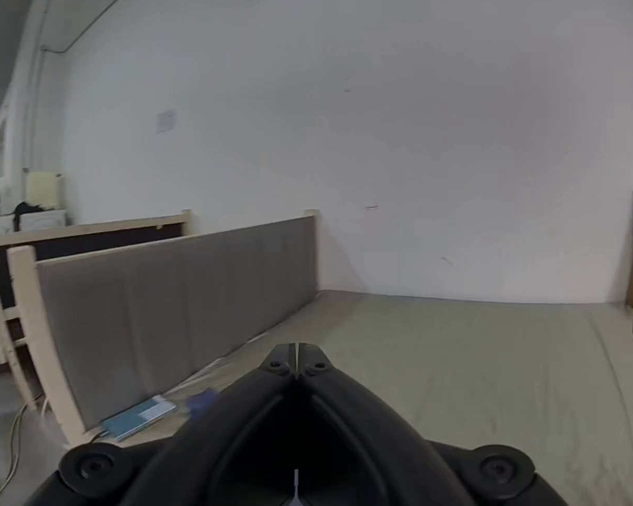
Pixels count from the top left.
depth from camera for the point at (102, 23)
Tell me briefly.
In this image, the depth of the point at (102, 23) is roughly 2.03 m.
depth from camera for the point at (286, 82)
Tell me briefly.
In this image, the depth of the point at (286, 82) is roughly 1.33 m.
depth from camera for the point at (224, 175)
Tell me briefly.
In this image, the depth of the point at (224, 175) is roughly 1.59 m.
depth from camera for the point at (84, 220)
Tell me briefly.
In this image, the depth of the point at (84, 220) is roughly 2.55 m.
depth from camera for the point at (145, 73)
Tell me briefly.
In this image, the depth of the point at (145, 73) is roughly 1.77 m.
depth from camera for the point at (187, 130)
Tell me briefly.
In this image, the depth of the point at (187, 130) is roughly 1.66 m.
